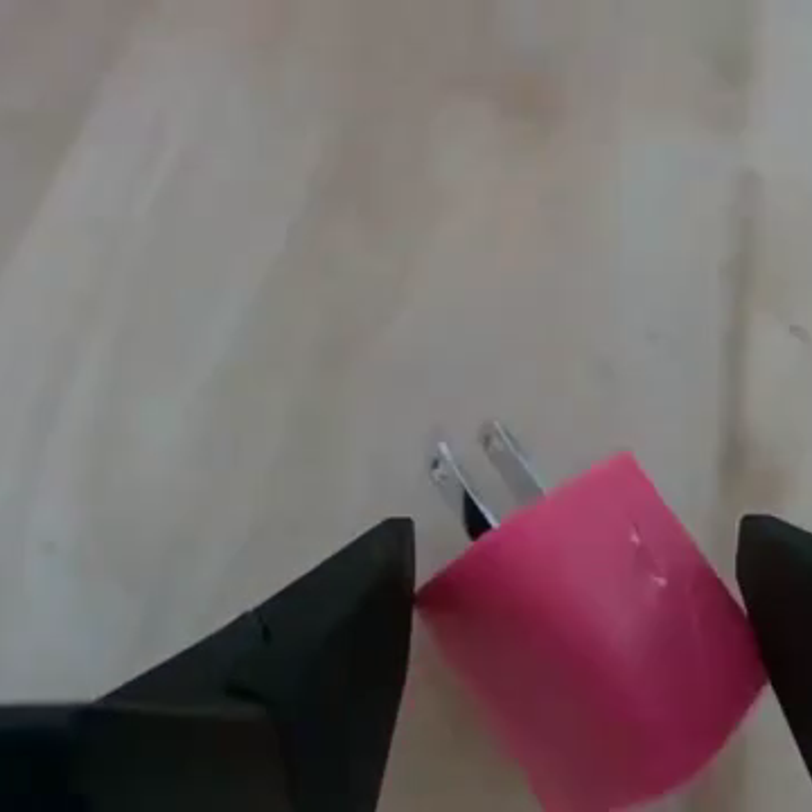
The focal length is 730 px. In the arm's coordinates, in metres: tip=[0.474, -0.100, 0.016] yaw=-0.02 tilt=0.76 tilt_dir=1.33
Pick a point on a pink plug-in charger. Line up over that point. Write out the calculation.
Pink plug-in charger: at (594, 621)
Spot straight below the gripper: (574, 541)
Error right in the picture ≈ -0.001 m
Error up in the picture ≈ -0.013 m
Picture right, in the arm's axes = (cos(yaw), sin(yaw)) = (cos(-0.02), sin(-0.02)) = (1.000, -0.020)
Picture up, in the arm's axes = (-sin(yaw), cos(yaw)) = (0.020, 1.000)
Move = error right * picture right + error up * picture up = -0.001 * (1.000, -0.020) + (-0.013) * (0.020, 1.000) = (-0.001, -0.013) m
New position = tip + move = (0.474, -0.100) + (-0.001, -0.013) = (0.473, -0.113) m
Length of the move = sqrt((-0.001)^2 + (-0.013)^2) = 0.013 m
Lined up to begin with (within 0.02 m)? 0.013 < 0.02, so yes
